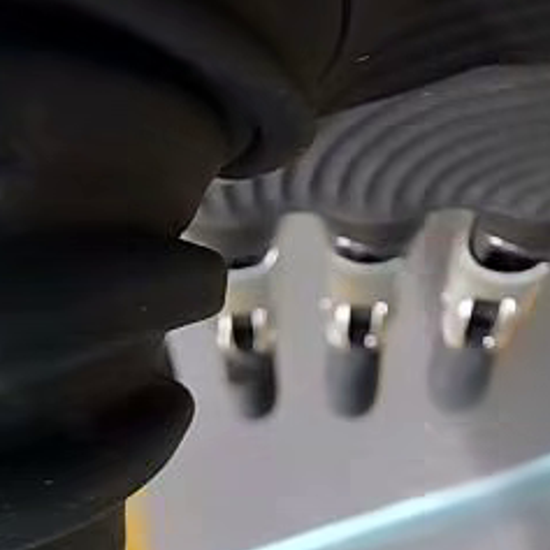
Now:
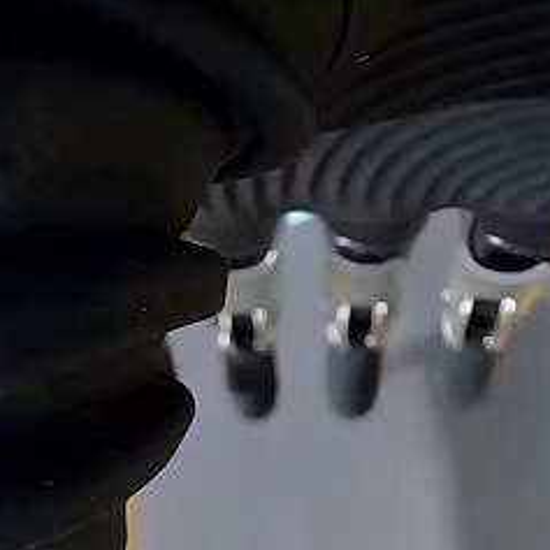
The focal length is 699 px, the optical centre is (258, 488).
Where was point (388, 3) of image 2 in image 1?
on the gripper
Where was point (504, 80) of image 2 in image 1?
on the gripper
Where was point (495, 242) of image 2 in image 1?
on the gripper
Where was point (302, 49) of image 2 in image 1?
on the gripper
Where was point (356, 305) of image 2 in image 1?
on the gripper
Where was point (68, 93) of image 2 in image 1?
on the gripper
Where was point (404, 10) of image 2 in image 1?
on the gripper
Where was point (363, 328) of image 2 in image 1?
on the gripper
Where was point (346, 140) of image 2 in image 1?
on the gripper
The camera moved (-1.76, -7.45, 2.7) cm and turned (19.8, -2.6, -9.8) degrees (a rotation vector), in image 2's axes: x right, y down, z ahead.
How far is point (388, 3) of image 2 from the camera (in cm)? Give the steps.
In image 1: it moves with the camera, so can't triangulate
Estimated depth ≈ 6.6 cm
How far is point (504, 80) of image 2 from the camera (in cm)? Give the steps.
In image 1: it moves with the camera, so can't triangulate
Estimated depth ≈ 8.2 cm
